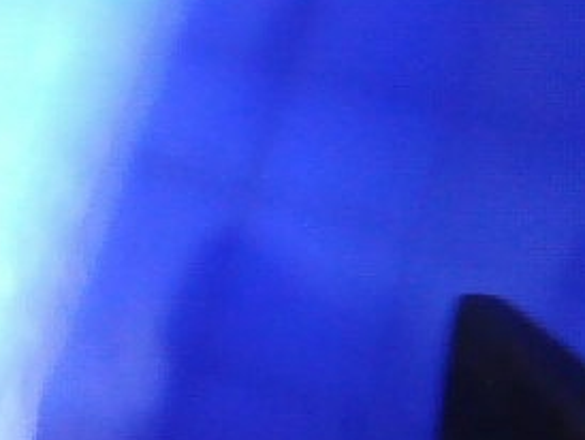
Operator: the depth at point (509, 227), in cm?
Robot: 20.6 cm
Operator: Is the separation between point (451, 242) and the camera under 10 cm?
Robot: no
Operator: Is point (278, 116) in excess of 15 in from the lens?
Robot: no
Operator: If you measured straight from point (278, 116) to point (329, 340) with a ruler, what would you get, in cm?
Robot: 4.6 cm
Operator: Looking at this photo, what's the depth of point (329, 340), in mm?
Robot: 203 mm
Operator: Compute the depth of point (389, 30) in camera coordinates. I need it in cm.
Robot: 21.9 cm
